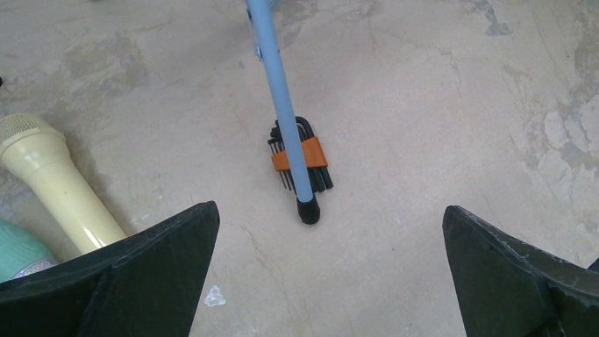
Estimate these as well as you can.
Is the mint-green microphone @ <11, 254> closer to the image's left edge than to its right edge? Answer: yes
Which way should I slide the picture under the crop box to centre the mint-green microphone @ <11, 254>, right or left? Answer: right
